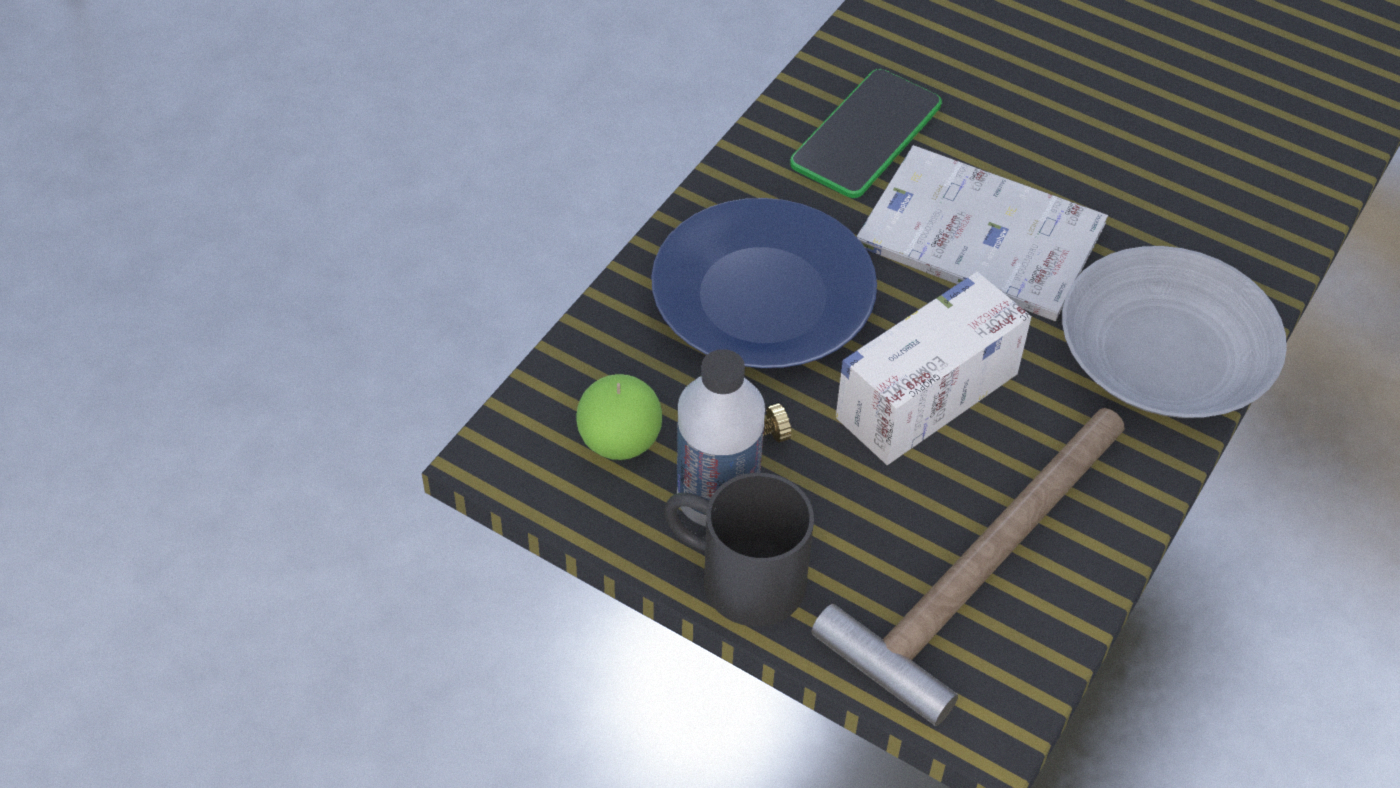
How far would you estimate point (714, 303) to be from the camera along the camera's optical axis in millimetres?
1553

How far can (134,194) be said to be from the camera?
2747mm

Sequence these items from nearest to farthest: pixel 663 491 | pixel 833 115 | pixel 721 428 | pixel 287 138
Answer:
pixel 721 428 < pixel 663 491 < pixel 833 115 < pixel 287 138

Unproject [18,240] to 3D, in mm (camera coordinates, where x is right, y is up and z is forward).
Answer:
(-966, 217, 2689)

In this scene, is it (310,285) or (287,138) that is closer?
(310,285)

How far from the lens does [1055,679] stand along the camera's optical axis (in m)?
1.35

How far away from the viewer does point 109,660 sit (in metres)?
2.28

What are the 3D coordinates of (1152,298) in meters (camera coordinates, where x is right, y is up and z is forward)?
(0.372, 0.079, 1.561)

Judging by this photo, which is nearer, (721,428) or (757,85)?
(721,428)

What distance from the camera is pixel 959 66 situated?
5.706 ft

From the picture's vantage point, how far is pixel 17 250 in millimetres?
2677

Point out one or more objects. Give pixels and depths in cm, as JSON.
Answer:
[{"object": "book", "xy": [982, 230], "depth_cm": 160.0}, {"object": "hammer", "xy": [961, 581], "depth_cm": 136.8}]

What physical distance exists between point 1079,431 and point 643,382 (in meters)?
0.34

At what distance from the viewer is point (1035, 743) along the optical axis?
1.32 meters

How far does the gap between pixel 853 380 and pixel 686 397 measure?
15.2 cm

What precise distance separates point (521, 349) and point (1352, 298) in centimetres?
116.5

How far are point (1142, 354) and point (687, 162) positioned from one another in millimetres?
1368

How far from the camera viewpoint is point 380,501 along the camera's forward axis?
95.51 inches
